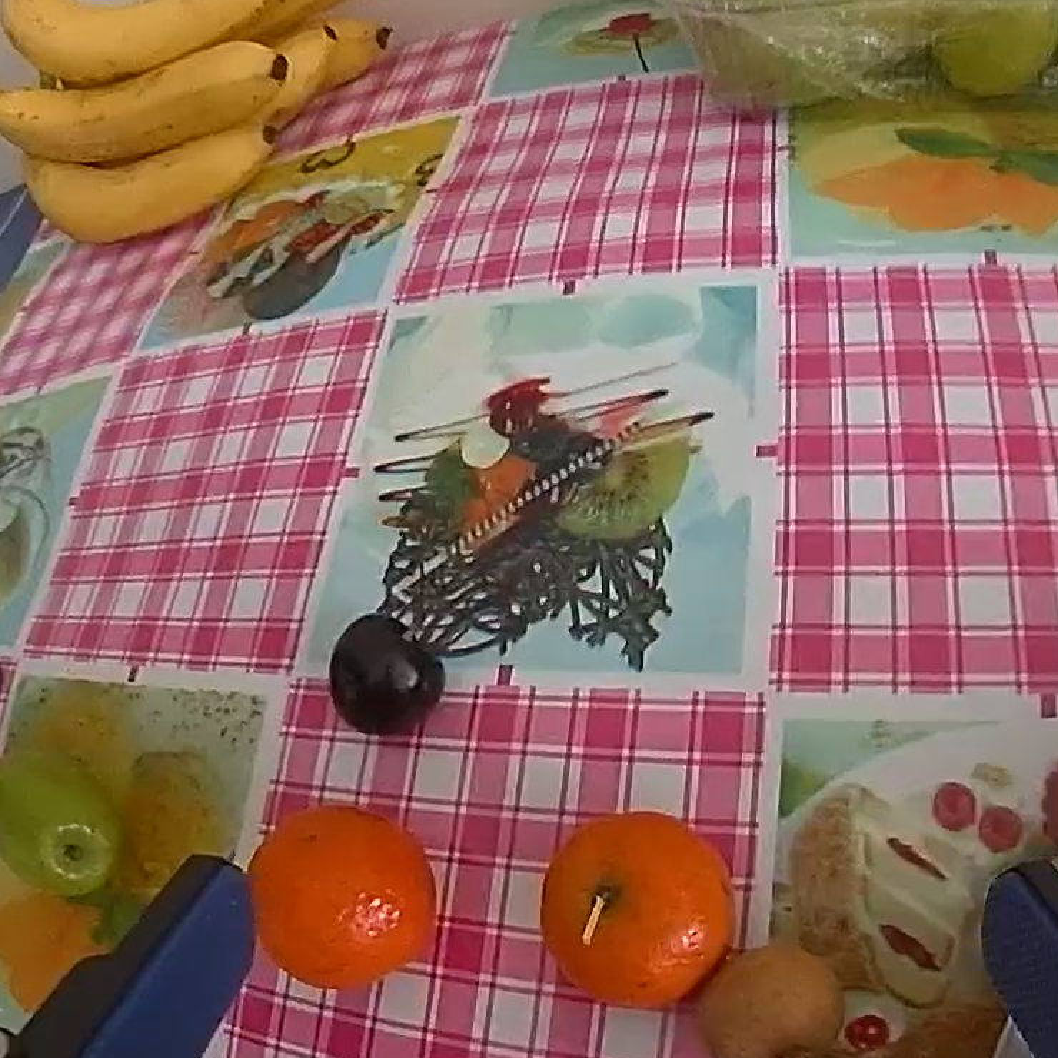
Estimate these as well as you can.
The camera is separated from the small orange seen at (638, 918) by six inches.
